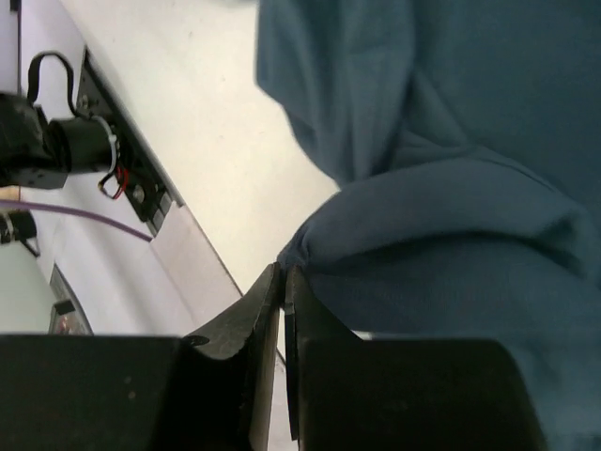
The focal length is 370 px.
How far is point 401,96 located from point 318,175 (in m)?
0.083

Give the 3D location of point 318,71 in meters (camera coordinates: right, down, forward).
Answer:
(0.009, -0.084, 0.193)

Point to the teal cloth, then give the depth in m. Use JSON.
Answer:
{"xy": [451, 244], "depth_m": 0.164}

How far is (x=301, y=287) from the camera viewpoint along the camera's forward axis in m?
0.112

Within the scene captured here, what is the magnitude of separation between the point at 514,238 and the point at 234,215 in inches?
9.04

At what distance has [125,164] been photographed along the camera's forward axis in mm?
427

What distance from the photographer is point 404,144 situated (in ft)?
0.663

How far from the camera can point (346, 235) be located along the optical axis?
0.159 meters

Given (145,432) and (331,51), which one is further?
(331,51)

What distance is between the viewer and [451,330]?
157mm

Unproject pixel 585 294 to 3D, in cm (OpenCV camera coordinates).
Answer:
(12.3, 2.7, 15.7)

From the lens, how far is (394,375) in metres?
0.031

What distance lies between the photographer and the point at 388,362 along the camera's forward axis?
32 mm

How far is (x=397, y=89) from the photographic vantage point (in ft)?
0.621

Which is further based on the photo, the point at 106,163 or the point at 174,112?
the point at 106,163

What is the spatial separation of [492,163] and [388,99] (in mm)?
61

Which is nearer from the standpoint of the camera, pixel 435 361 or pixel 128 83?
pixel 435 361

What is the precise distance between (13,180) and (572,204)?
0.441 meters
